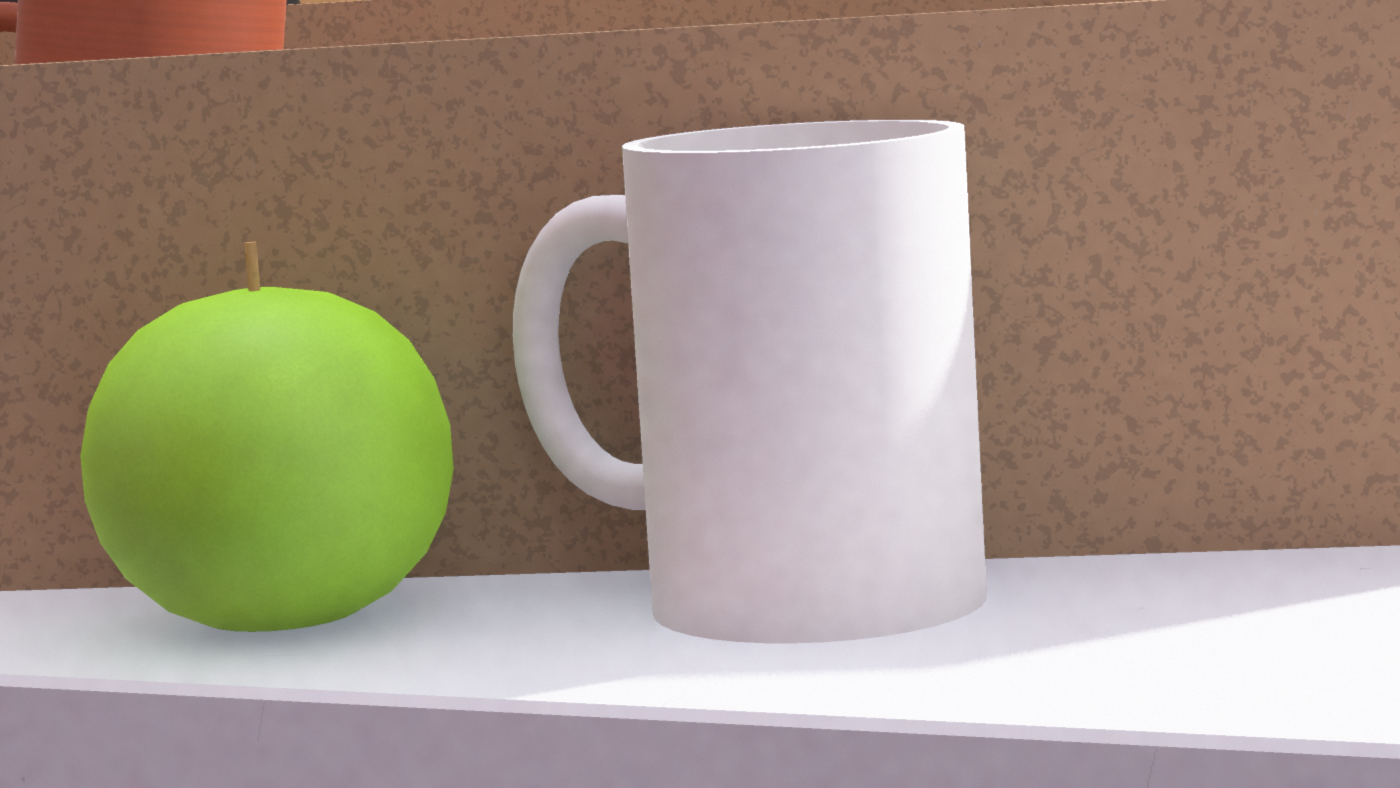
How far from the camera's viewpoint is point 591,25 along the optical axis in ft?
3.555

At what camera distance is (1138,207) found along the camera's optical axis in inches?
26.62

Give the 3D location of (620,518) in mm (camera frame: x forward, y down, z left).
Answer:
(702, 28, 18)

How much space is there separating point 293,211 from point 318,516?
0.096 metres

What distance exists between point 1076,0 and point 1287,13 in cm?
39.9

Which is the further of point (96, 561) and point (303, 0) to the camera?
point (303, 0)

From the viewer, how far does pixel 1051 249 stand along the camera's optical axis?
0.680m

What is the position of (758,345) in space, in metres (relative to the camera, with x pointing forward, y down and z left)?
(0.617, -0.010, -0.011)

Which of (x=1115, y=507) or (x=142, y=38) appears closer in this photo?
(x=1115, y=507)

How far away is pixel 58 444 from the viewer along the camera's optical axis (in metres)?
0.716

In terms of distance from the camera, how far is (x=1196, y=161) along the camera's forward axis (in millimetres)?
673

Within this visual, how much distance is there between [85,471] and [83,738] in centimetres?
5.7

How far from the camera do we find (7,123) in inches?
27.78

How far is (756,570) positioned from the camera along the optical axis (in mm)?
625

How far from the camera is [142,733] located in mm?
628

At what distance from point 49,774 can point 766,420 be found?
0.163 meters

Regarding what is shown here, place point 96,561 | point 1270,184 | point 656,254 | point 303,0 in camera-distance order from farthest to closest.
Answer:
1. point 303,0
2. point 96,561
3. point 1270,184
4. point 656,254
